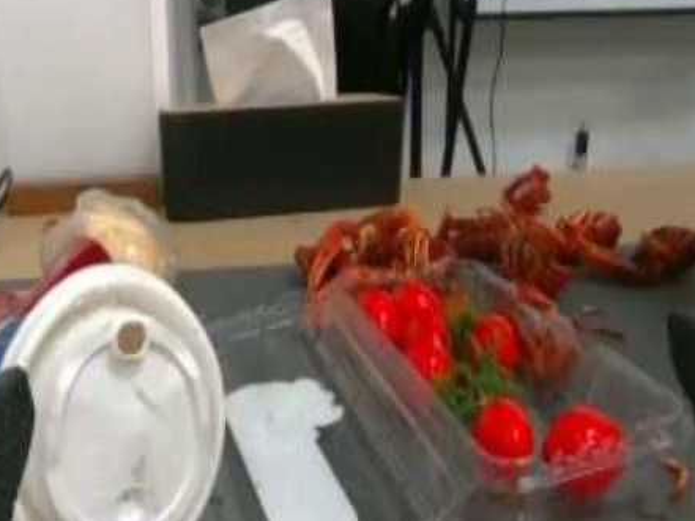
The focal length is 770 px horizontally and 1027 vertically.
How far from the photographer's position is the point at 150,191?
0.757 meters

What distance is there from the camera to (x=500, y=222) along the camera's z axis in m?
0.599

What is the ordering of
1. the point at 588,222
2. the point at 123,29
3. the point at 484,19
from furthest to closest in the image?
the point at 484,19 → the point at 123,29 → the point at 588,222

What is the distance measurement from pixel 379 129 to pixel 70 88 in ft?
0.981

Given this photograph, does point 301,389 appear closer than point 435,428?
No

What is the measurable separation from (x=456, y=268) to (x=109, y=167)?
41.2 cm

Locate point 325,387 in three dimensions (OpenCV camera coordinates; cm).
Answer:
(-1.3, 5.0, 40.3)

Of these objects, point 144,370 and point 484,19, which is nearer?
point 144,370

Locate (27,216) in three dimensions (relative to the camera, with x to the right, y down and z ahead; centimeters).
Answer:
(-31.2, -3.2, 72.4)

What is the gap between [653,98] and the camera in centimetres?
302.1

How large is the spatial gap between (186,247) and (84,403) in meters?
0.388

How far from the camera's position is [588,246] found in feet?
1.865

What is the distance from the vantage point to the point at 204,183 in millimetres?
701

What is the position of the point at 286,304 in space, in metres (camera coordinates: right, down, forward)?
(-0.038, 0.020, 0.463)

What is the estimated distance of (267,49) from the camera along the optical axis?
0.713m

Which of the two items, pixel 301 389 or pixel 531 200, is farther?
pixel 531 200

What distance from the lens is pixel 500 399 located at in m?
0.348

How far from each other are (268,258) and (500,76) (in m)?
2.388

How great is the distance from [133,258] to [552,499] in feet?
0.935

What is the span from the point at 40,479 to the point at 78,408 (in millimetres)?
22

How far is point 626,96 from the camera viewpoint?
2.997 meters

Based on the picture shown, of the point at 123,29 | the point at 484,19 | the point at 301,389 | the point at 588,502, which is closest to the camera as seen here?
the point at 588,502

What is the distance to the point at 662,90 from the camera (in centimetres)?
302.3
